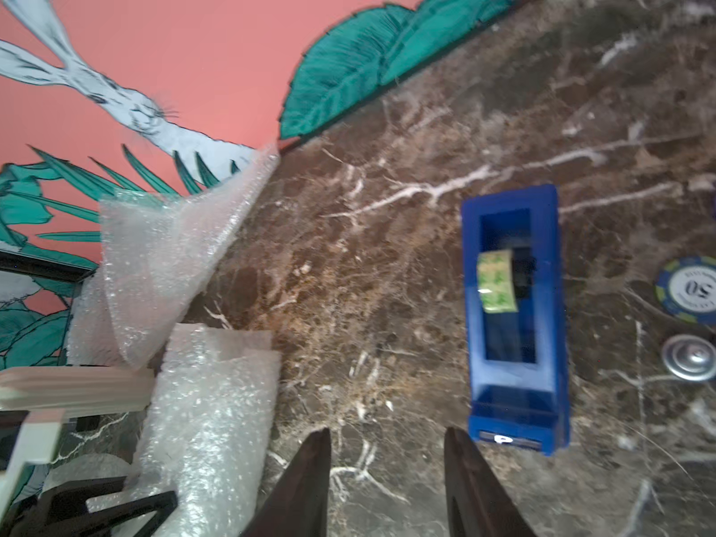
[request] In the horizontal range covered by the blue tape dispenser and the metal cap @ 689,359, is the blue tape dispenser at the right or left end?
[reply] left
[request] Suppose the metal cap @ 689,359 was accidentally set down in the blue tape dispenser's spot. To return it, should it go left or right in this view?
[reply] right
